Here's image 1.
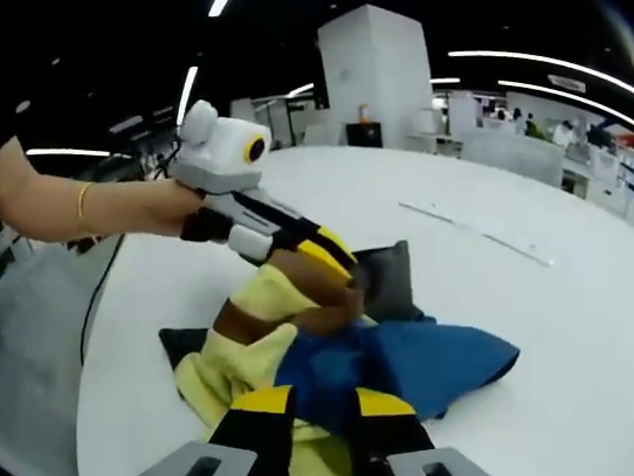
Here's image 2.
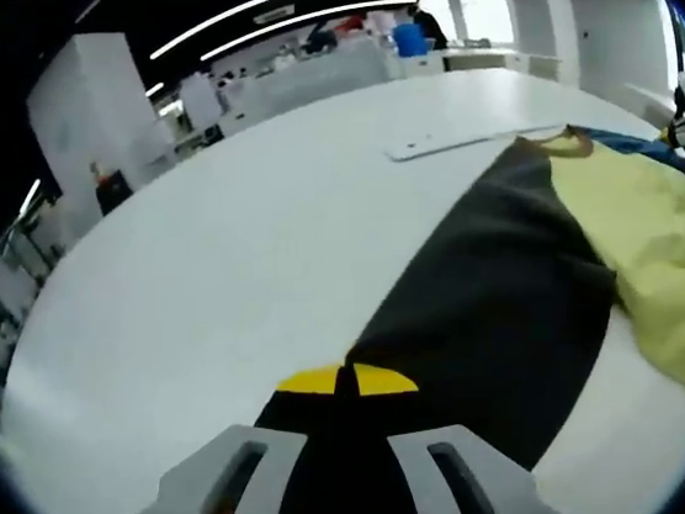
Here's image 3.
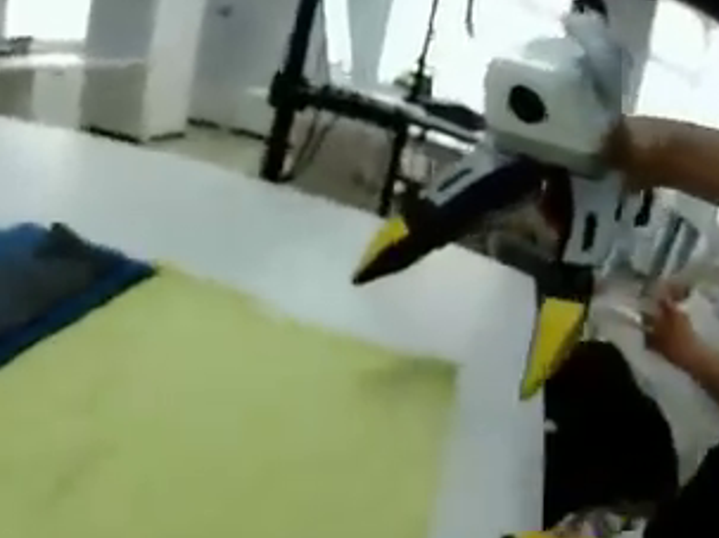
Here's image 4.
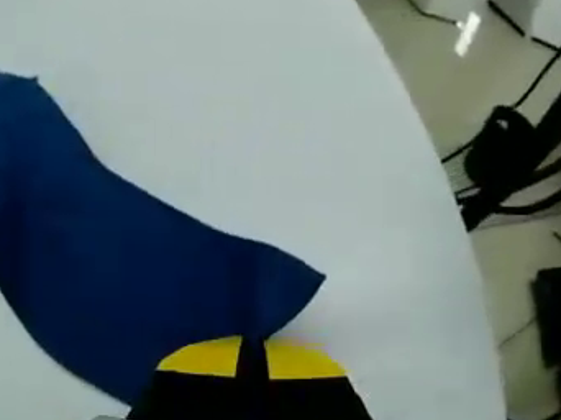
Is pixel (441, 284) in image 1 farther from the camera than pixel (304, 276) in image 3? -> No.
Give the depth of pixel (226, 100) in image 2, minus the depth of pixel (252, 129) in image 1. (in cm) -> 150.7
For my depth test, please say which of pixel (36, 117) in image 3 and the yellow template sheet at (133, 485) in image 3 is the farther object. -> pixel (36, 117) in image 3
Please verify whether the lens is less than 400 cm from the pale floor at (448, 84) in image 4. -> Yes.
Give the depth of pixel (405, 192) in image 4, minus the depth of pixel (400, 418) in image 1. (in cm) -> 13.3
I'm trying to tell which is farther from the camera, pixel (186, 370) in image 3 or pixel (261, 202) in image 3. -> pixel (261, 202) in image 3
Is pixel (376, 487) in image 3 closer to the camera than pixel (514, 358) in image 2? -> No.
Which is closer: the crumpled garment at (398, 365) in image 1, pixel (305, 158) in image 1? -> crumpled garment at (398, 365) in image 1
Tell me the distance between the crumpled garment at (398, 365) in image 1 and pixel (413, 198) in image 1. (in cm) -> 40.4
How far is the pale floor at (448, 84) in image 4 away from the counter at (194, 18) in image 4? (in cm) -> 183.1
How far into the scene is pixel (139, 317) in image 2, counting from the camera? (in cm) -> 22.6
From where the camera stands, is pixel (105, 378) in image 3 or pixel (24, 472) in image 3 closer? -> pixel (24, 472) in image 3
